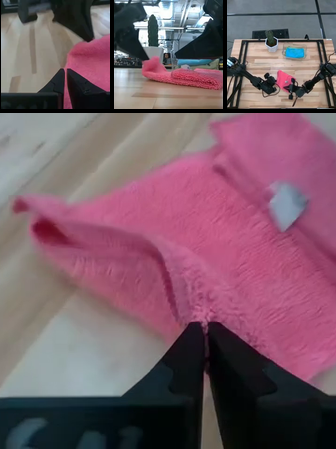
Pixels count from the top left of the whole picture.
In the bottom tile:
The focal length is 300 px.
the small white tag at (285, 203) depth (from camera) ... 18.3 centimeters
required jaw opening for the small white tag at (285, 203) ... 2.4 centimeters
